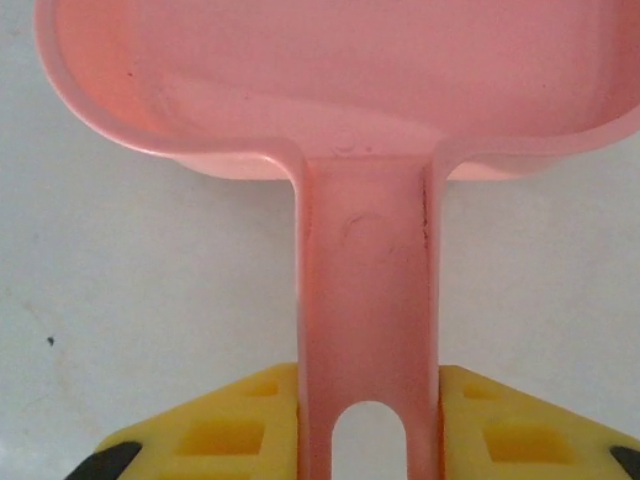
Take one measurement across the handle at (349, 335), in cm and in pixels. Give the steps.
Physical span ≈ 2.3 cm
Edges: (299, 335), (435, 335)
Span in the image = 435 - 299 = 136 px
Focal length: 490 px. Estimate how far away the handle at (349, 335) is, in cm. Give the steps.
Distance = focal length × physical span / span in the image = 490 × 2.3 / 136 = 8.3 cm
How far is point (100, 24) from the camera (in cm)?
11.3
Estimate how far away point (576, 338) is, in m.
0.17
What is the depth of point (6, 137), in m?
0.15
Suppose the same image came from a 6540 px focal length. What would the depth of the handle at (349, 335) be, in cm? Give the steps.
Distance = focal length × physical span / span in the image = 6540 × 2.3 / 136 = 110.6 cm
